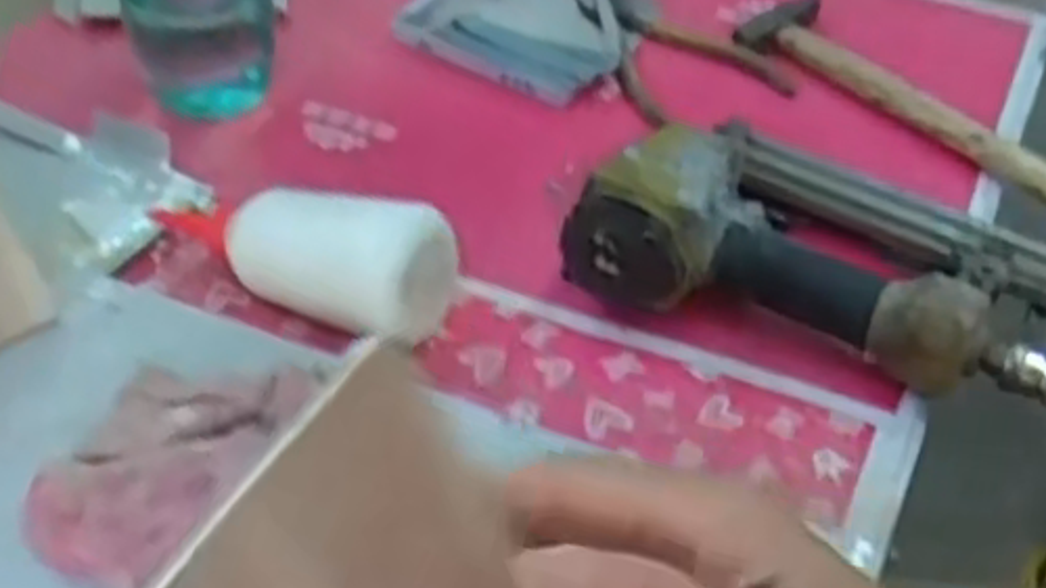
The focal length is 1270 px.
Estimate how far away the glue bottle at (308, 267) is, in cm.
60.3
